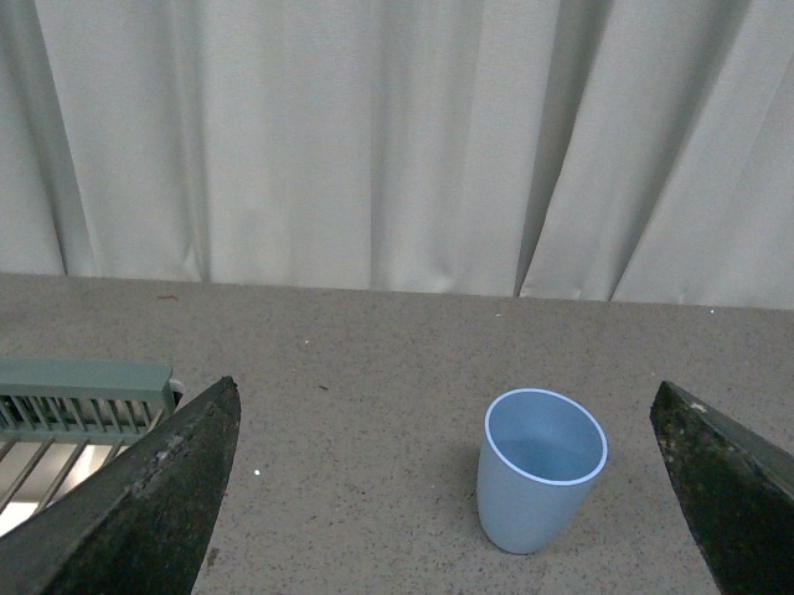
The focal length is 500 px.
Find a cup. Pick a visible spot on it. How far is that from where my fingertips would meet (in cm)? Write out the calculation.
Where the fingertips would meet: pixel (447, 394), depth ~ 10.2 cm
Cup: pixel (544, 446), depth ~ 36.7 cm
Ahead = object depth - fingertip depth = 36.7 - 10.2 = 26.5 cm
Right of the fingertips ~ 9.9 cm
Down from the fingertips ~ 8.7 cm
Straight-line distance = sqrt(ahead**2 + right**2 + down**2) = sqrt(26.5**2 + 9.9**2 + 8.7**2) = 29.6 cm
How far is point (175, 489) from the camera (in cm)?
7.5
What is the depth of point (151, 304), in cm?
59.3
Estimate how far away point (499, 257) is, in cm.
61.2
